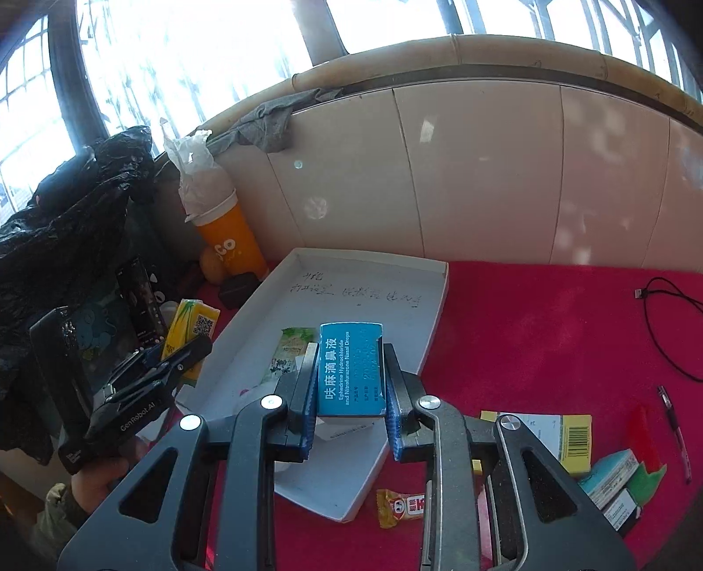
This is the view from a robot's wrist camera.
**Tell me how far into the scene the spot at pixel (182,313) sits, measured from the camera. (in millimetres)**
around 209 millimetres

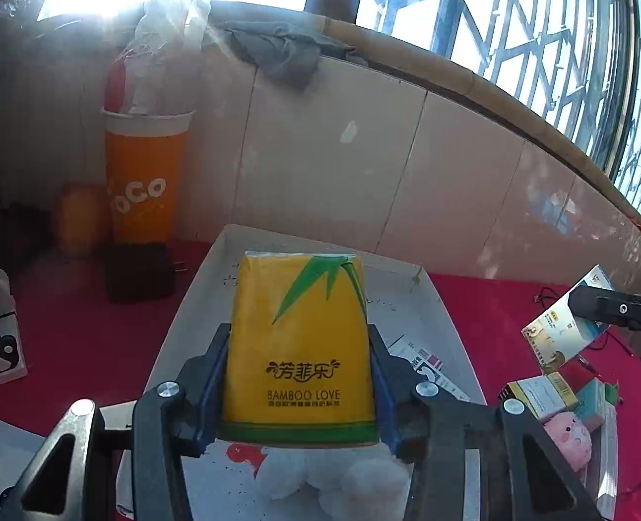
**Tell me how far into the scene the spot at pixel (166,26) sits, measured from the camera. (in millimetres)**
around 154 millimetres

